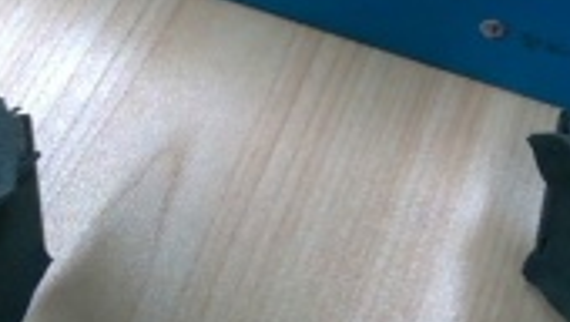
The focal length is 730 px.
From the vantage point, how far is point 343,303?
0.10 m

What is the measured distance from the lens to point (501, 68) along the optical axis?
0.11m

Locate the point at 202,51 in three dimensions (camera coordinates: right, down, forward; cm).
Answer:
(-1.4, -1.8, 12.0)

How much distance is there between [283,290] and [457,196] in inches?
1.16

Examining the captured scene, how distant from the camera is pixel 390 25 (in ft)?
0.37

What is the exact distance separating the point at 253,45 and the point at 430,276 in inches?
1.85

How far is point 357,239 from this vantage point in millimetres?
106

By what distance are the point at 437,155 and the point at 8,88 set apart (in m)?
0.07

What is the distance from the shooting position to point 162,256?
0.10 metres

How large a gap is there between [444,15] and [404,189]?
0.085ft

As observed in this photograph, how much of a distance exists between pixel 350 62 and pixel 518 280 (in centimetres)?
4.2

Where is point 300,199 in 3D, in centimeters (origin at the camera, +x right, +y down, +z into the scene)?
(0.2, 0.6, 10.9)

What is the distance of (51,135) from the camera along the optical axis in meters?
0.11

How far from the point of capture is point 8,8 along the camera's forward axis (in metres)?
0.12

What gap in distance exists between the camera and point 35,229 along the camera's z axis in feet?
0.28

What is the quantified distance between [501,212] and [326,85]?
0.108ft

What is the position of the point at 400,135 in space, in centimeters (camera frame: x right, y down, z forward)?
(1.8, -0.4, 11.3)

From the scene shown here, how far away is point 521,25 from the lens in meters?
0.10
